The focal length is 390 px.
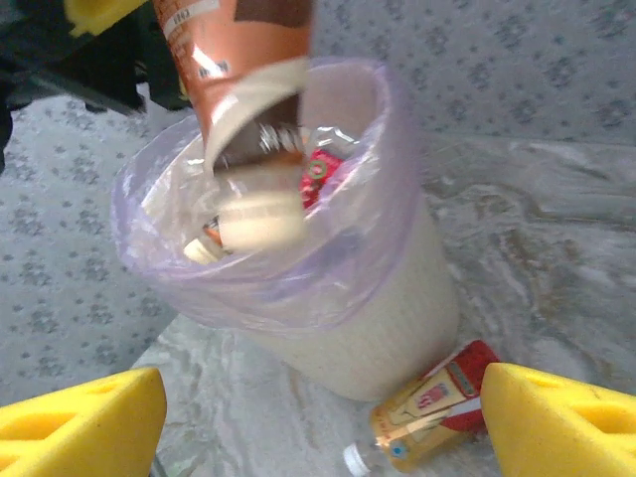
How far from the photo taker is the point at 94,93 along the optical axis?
152 mm

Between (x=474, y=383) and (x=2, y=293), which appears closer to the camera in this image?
(x=474, y=383)

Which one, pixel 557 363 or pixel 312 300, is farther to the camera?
pixel 557 363

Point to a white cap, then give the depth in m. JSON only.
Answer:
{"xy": [356, 459], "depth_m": 0.383}

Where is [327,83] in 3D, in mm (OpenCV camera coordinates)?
(8, -160, 400)

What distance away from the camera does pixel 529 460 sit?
74 mm

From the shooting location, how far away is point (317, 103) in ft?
1.41

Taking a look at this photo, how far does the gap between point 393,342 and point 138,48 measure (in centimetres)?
30.4

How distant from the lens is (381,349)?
0.36m

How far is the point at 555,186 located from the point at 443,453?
375 mm

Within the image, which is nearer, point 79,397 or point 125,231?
point 79,397

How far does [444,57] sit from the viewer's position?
61.2cm

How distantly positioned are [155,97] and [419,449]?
0.36 meters

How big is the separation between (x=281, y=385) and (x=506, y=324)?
0.988ft

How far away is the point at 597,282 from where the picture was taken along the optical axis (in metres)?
0.42

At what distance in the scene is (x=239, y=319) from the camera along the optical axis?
10.84 inches

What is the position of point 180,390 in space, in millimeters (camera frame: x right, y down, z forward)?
(-225, 245, 624)

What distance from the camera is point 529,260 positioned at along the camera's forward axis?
0.47m
